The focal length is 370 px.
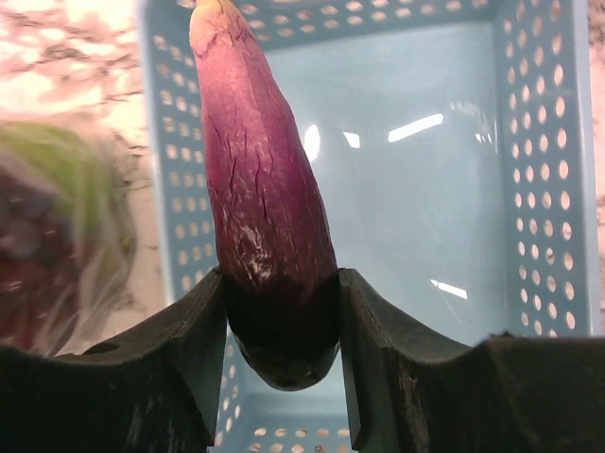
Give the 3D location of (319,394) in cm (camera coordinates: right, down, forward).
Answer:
(1.1, 12.4, 27.7)

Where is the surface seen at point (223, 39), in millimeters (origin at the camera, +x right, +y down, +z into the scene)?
(-30, -70, 136)

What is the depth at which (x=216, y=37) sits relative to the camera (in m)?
0.14

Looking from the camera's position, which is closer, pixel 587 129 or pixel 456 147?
pixel 587 129

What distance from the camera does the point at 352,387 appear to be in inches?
4.69

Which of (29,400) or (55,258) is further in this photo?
(55,258)

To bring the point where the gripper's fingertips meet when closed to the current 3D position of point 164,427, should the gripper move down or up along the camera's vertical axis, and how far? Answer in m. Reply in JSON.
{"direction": "down", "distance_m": 0.019}

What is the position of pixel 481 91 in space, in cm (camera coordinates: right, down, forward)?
(11.6, -9.1, 24.2)

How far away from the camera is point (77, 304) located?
0.706 ft

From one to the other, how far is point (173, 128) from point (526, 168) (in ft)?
0.66

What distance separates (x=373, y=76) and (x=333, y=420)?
0.806 feet

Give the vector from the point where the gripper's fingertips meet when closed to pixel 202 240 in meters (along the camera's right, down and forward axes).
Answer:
(-0.058, -0.013, 0.082)

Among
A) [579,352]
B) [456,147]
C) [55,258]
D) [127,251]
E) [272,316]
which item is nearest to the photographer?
[579,352]

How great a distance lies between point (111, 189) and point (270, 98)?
0.18 m

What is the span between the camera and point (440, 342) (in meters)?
0.07

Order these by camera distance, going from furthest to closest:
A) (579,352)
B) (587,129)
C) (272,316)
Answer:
(587,129) > (272,316) > (579,352)

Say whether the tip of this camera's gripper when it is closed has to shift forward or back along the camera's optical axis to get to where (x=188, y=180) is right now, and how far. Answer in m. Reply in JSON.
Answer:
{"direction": "forward", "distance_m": 0.070}

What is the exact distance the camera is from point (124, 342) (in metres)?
0.08

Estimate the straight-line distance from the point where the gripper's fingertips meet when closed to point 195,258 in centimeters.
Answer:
9.3

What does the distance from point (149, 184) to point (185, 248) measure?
0.10 meters

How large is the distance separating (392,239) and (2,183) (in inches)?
8.84

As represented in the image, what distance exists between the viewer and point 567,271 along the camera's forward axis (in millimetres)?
181

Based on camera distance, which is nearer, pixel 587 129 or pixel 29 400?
pixel 29 400

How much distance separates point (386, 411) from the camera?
0.227ft

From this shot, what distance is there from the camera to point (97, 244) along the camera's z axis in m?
0.23

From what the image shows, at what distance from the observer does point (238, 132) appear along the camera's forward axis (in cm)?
12.7

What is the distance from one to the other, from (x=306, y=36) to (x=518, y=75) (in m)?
0.13
